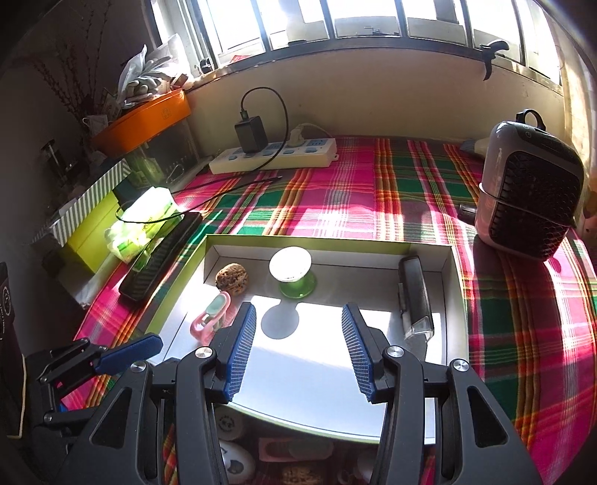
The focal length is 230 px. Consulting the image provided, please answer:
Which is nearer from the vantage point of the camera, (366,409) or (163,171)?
(366,409)

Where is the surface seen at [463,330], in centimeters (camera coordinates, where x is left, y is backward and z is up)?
(-10.7, -11.2, -5.1)

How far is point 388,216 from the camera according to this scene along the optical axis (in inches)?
9.68

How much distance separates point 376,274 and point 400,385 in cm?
14.3

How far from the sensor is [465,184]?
0.856 ft

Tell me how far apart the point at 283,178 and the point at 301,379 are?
29.4 centimetres

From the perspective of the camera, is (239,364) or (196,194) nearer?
(239,364)

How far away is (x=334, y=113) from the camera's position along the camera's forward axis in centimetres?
40.8

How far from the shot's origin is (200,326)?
173 millimetres

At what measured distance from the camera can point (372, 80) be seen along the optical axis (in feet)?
1.087

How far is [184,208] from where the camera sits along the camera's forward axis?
367 millimetres

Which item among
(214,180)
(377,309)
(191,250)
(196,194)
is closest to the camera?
(377,309)

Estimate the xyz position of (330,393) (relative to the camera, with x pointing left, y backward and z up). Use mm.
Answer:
(-24, -137, -100)

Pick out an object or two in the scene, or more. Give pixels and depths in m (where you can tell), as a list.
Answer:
- small grey heater [529, 190]
- dark rectangular lighter [414, 294]: 0.147 m
- shallow white box [453, 283]: 0.146 m

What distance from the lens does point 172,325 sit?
19.0cm

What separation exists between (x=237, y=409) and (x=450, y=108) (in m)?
0.543

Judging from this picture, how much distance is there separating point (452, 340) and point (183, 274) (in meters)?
0.240

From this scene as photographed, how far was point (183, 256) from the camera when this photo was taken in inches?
10.91
